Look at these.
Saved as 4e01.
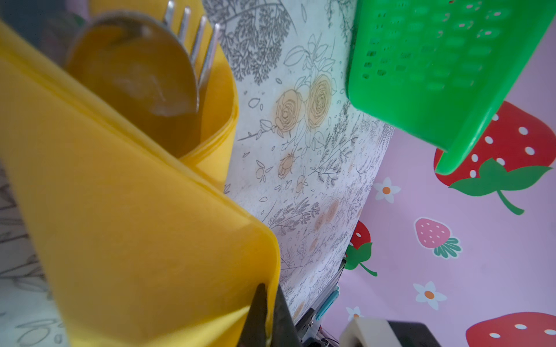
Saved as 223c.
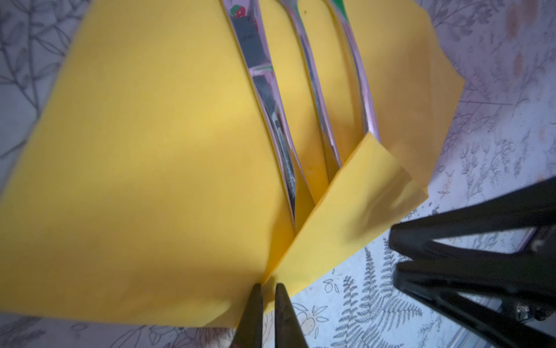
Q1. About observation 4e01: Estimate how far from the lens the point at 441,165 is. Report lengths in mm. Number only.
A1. 142

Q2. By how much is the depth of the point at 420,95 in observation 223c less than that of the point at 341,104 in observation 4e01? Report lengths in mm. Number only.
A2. 63

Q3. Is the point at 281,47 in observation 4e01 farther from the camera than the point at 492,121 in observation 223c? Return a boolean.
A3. False

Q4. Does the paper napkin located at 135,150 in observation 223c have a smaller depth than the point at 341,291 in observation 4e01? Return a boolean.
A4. True

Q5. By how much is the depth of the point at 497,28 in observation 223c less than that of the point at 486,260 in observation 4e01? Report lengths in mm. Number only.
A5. 246

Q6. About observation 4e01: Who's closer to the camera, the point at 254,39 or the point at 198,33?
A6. point at 198,33

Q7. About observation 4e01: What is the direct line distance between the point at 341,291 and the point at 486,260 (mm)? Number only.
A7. 367

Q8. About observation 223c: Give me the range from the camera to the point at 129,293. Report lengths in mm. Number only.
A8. 75

